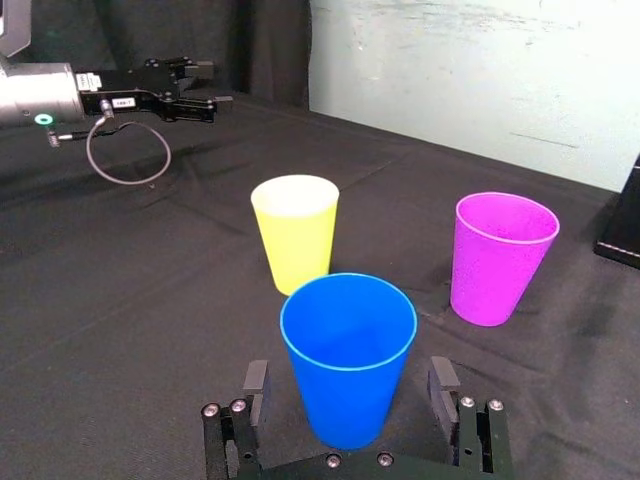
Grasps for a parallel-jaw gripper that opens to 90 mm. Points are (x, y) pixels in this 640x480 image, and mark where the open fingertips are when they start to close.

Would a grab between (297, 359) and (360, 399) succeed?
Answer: No

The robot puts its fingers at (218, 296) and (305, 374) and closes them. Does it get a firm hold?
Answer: No

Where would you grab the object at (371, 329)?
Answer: [[263, 352], [432, 358]]

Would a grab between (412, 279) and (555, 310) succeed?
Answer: No

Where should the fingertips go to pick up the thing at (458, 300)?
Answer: [[435, 237], [563, 269]]

